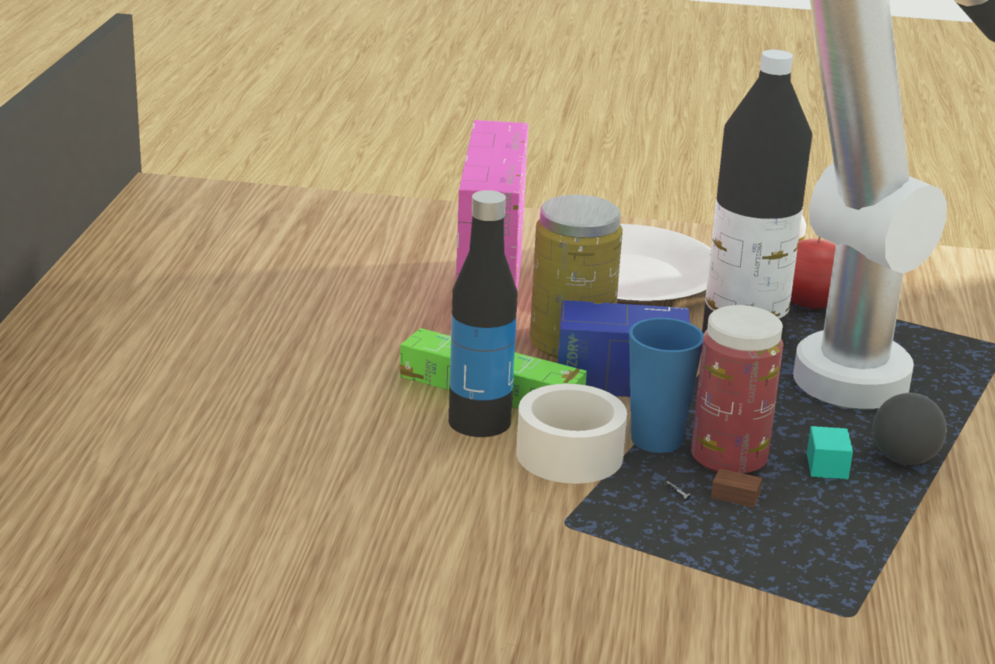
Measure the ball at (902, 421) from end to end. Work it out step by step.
Real span ≈ 6.5 cm
Edge pixels: (883, 402), (935, 454)
Apparent span = √((935 − 883)² + (454 − 402)²) = 74 px
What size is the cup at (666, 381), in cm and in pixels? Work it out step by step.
Real span ≈ 12.4 cm
Edge pixels: (666, 318), (666, 452)
Apparent span = 452 − 318 = 134 px
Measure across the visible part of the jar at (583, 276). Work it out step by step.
Real span ≈ 8.5 cm
Edge pixels: (533, 274), (618, 278)
Apparent span = √((618 − 533)² + (278 − 274)²) = 85 px
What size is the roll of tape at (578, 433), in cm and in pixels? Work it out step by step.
Real span ≈ 9.6 cm
Edge pixels: (518, 430), (624, 436)
Apparent span = √((624 − 518)² + (436 − 430)²) = 106 px
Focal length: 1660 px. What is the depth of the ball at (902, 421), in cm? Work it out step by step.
Distance = focal length × real span / apparent span = 1660 × 6.5 / 74 = 145.8 cm
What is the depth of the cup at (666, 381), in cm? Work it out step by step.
Distance = focal length × real span / apparent span = 1660 × 12.4 / 134 = 153.6 cm
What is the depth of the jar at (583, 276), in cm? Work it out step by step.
Distance = focal length × real span / apparent span = 1660 × 8.5 / 85 = 166.0 cm
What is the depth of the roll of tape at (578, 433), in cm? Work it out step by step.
Distance = focal length × real span / apparent span = 1660 × 9.6 / 106 = 150.3 cm
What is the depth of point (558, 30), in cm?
567.4
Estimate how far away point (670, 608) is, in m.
1.33
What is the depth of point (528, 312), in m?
1.80
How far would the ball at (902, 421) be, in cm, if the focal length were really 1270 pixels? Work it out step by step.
Distance = focal length × real span / apparent span = 1270 × 6.5 / 74 = 111.6 cm
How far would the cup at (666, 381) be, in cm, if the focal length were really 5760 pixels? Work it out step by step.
Distance = focal length × real span / apparent span = 5760 × 12.4 / 134 = 533.0 cm
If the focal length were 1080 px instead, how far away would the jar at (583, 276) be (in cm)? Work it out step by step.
Distance = focal length × real span / apparent span = 1080 × 8.5 / 85 = 108.0 cm
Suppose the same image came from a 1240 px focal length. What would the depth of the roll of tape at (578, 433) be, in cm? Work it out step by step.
Distance = focal length × real span / apparent span = 1240 × 9.6 / 106 = 112.3 cm
